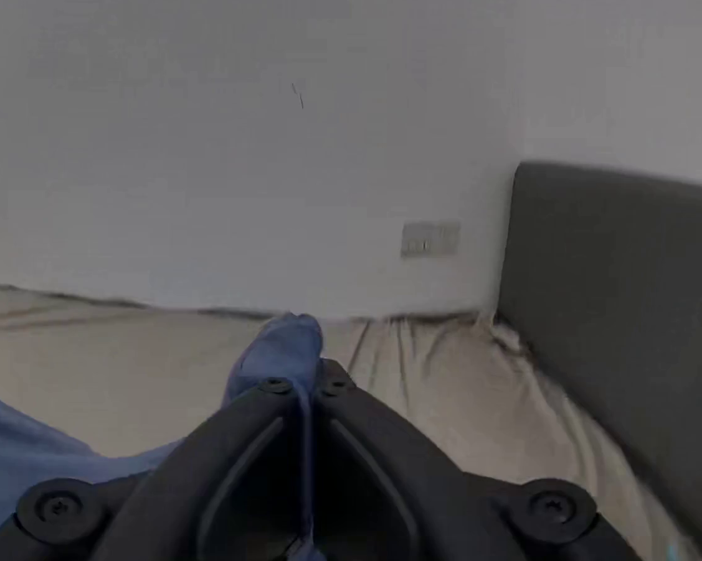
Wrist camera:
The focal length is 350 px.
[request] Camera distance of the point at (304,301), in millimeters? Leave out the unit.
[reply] 1075
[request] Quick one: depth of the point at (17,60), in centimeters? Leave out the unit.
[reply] 64.7
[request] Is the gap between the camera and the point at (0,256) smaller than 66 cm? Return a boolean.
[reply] False
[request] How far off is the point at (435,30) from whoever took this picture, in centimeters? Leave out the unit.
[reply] 81.7
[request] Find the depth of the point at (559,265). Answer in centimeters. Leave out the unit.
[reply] 77.8
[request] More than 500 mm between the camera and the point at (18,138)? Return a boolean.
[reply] True
